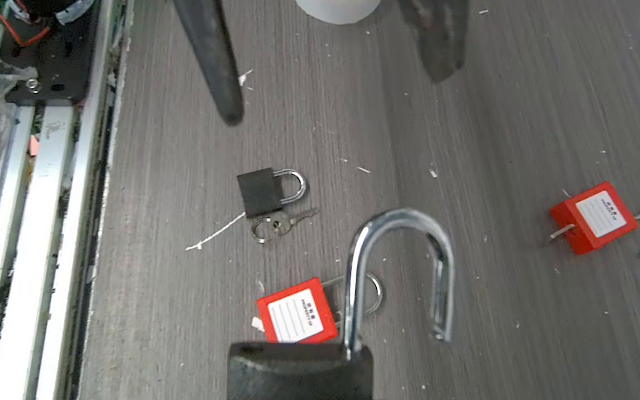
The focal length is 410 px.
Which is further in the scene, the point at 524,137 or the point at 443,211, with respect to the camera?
the point at 524,137

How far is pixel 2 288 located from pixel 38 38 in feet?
0.617

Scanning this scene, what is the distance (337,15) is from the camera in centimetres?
37.6

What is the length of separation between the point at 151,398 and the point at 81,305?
7.9 centimetres

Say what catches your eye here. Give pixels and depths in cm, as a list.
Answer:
- tabletop (630, 391): 30.6 cm
- smaller padlock (268, 191): 31.1 cm

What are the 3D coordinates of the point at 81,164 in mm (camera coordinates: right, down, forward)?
(-184, -26, 310)

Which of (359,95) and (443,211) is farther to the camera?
(359,95)

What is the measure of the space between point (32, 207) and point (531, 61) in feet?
1.441

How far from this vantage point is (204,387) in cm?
27.4

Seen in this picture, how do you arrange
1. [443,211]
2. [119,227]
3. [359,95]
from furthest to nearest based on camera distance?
[359,95] → [443,211] → [119,227]

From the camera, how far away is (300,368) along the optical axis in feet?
0.285

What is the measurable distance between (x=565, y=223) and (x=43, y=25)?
1.457 ft

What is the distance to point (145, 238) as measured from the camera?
11.84 inches

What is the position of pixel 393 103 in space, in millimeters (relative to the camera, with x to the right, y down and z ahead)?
(62, -79, 362)

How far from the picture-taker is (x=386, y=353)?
0.294m

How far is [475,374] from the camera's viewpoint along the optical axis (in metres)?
0.297

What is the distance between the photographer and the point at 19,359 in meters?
0.264

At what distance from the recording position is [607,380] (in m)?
0.307
